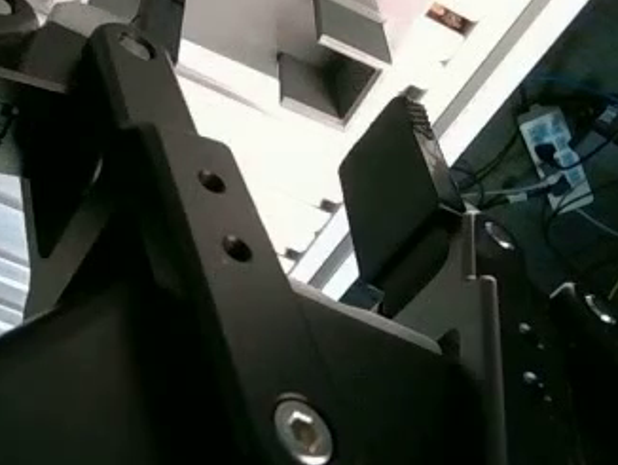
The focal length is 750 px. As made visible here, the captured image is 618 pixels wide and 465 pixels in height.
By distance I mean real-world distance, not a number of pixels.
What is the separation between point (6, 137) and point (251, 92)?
10.09 inches

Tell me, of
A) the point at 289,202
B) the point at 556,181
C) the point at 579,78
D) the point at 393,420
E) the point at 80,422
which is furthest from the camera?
the point at 556,181

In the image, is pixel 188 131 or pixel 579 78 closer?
pixel 188 131

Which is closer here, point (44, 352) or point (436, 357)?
point (44, 352)

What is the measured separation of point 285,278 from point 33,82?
4.9 centimetres

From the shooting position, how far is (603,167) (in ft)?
4.550

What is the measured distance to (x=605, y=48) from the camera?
4.137ft

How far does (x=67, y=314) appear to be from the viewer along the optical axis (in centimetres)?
7.5

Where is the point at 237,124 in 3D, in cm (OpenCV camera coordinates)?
(-3.6, -5.4, 36.9)

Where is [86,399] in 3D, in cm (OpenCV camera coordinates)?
(-2.0, 1.5, 6.8)

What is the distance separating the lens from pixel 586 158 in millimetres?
1334

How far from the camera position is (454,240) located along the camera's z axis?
13.2 cm

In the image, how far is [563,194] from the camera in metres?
1.425

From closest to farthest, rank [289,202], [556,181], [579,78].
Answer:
[289,202] → [579,78] → [556,181]

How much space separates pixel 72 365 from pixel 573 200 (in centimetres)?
145.0

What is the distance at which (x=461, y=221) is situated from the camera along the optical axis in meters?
0.135

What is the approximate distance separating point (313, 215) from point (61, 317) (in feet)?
1.106

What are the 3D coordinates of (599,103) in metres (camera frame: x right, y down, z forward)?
(0.486, -0.219, 1.296)

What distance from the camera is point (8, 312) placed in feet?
1.486

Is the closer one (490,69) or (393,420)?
(393,420)

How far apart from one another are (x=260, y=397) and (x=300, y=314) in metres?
0.014

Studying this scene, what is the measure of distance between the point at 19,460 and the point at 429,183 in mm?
97

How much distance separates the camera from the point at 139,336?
77 millimetres
